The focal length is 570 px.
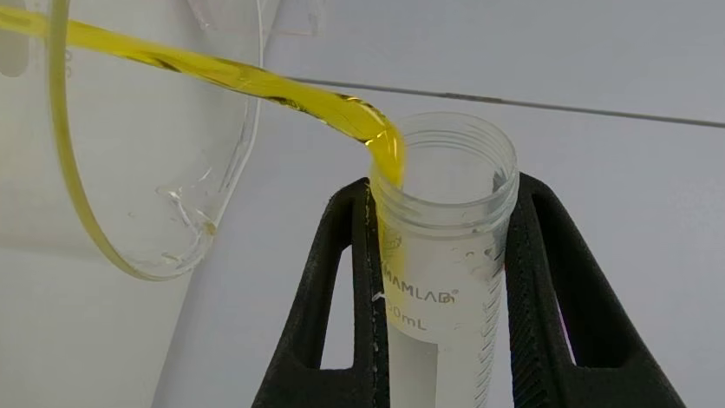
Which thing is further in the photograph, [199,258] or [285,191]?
[285,191]

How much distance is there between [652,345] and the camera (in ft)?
1.140

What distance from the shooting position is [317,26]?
0.480 m

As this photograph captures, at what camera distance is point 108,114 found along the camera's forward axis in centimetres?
26.8

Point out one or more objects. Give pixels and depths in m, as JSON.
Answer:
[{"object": "test tube", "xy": [441, 246], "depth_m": 0.151}]

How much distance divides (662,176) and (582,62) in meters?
0.113

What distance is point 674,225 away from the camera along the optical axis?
15.00 inches

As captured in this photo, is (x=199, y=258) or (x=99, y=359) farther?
(x=199, y=258)

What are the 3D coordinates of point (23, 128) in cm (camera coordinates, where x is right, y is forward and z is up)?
(-12.4, 21.5, 2.8)

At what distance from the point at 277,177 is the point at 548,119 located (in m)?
0.209

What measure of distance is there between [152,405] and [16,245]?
17.4cm

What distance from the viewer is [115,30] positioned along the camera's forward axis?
26.4 centimetres

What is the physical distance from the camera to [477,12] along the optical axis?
475mm

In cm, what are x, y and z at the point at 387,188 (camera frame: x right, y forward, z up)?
(0.7, 15.4, 0.4)

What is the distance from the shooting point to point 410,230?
0.496ft

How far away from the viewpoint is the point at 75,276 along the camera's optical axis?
0.255m

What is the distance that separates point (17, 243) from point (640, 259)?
35.4cm

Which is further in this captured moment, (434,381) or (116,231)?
(116,231)
